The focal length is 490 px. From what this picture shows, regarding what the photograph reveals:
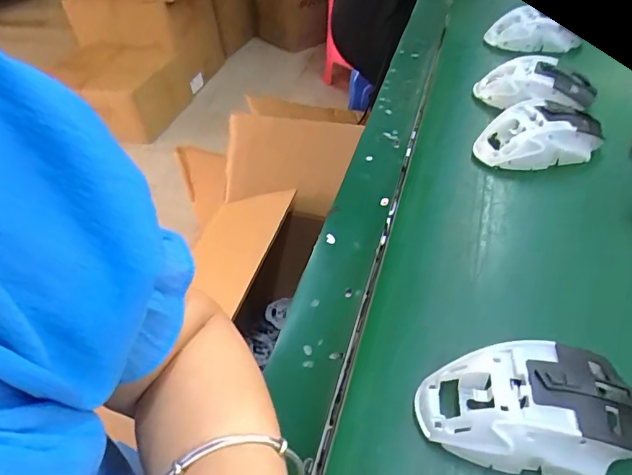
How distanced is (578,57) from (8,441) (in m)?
0.671

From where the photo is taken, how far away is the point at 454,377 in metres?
0.280

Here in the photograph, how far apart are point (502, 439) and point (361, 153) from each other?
0.963 ft

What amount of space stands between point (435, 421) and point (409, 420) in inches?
0.94

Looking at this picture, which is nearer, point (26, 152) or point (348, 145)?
point (26, 152)

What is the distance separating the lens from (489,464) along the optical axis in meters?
0.258

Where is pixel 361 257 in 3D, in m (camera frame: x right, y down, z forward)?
(0.035, 0.016, 0.374)

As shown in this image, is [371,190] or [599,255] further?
[371,190]

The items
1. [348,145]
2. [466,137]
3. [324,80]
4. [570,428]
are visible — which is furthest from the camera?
[324,80]

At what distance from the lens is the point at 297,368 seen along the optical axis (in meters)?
0.314

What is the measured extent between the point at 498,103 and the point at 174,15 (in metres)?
1.476

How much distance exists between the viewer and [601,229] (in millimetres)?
385

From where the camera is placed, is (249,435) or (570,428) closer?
(249,435)

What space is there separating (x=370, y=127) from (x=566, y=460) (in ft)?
1.140

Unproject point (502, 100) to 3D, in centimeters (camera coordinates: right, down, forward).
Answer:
(19.1, -14.0, 49.7)

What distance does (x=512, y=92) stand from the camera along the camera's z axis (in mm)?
485

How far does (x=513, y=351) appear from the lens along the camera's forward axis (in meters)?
0.272

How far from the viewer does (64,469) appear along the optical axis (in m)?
0.167

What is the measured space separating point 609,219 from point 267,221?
73.4cm

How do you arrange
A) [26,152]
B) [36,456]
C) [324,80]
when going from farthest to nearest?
[324,80] > [26,152] > [36,456]

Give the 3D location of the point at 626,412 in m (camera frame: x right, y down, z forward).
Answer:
(0.163, 0.092, 0.254)

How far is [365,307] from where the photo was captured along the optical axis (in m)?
0.353

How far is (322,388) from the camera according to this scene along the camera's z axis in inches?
11.78
